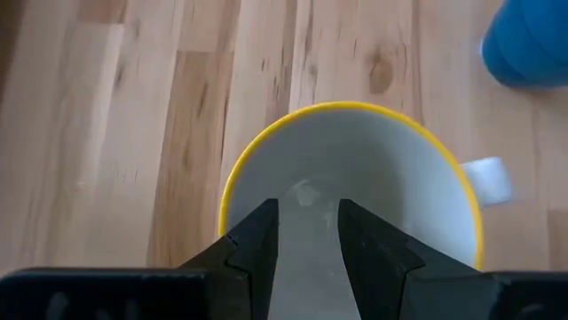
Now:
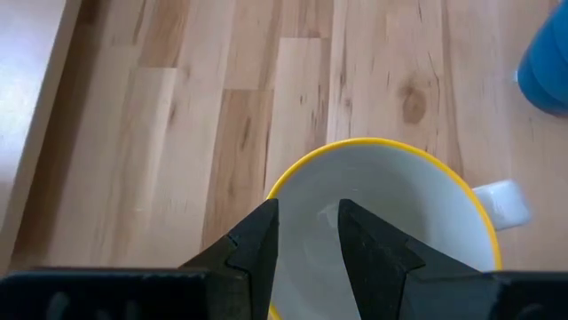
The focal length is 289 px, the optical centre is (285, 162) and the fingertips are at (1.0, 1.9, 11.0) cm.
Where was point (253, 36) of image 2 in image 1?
out of view
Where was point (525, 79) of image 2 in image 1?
[490, 53]
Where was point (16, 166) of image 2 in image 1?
out of view
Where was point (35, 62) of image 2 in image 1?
out of view
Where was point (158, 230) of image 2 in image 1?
[104, 204]
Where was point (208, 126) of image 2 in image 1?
[160, 91]
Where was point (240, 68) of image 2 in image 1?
[197, 27]
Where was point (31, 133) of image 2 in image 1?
out of view
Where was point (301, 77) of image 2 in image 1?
[263, 41]
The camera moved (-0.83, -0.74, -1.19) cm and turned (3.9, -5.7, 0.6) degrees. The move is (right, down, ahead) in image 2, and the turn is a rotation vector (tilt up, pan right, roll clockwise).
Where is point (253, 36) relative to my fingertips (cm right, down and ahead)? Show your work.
Same point in image 1: out of view, so can't triangulate
Depth by eye ≈ 25.0 cm
Right of the camera = (x - centre x) * depth / focal length = (253 - 285) * 25.0 / 289 = -2.8 cm
Down from the camera = (y - centre y) * depth / focal length = (36 - 162) * 25.0 / 289 = -10.9 cm
From the fingertips = (right, down, depth) - fingertips = (-2.8, -10.9, 25.0) - (1.0, 1.9, 11.0) = (-3.8, -12.8, 14.0) cm
Between the fingers? no
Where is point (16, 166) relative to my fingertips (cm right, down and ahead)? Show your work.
Same point in image 1: out of view, so can't triangulate
Depth by eye ≈ 19.5 cm
Right of the camera ≈ -18.5 cm
Down from the camera ≈ 0.3 cm
From the fingertips = (right, down, depth) - fingertips = (-18.5, 0.3, 19.5) - (1.0, 1.9, 11.0) = (-19.5, -1.6, 8.5) cm
Between the fingers? no
